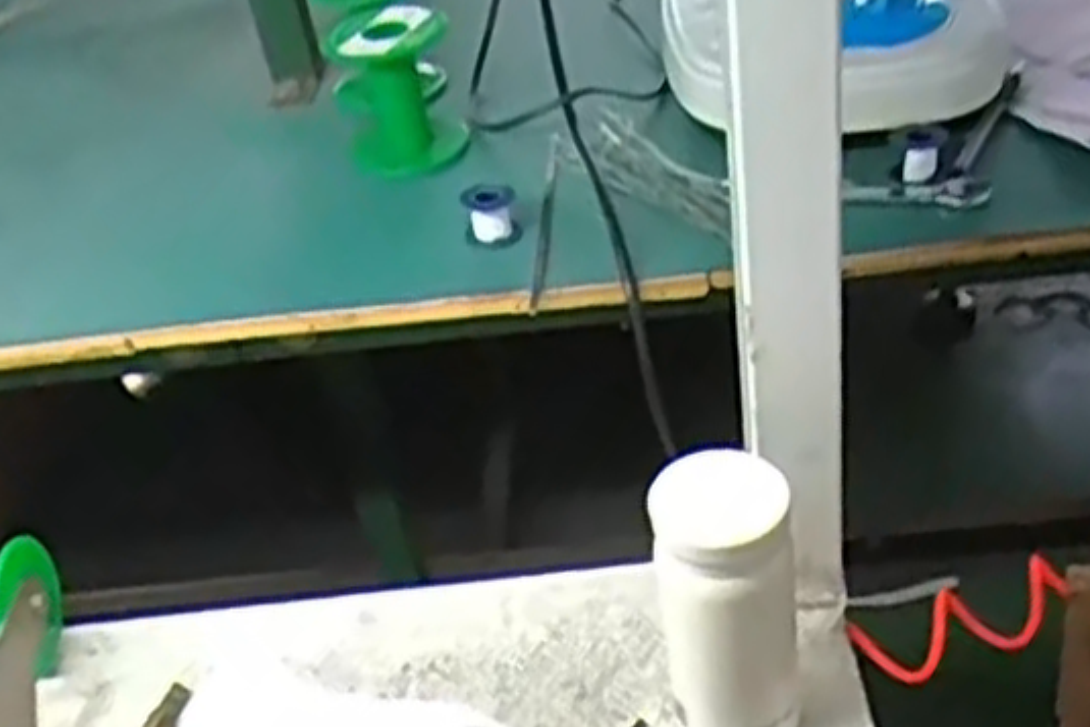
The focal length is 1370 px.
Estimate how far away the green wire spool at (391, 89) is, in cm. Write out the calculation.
Endpoints: (386, 5), (421, 174)
Real span ≈ 9.6 cm
Apparent span = √((421 − 386)² + (174 − 5)²) = 173 px
Distance from the camera = focal length × real span / apparent span = 1370 × 9.6 / 173 = 76.0 cm
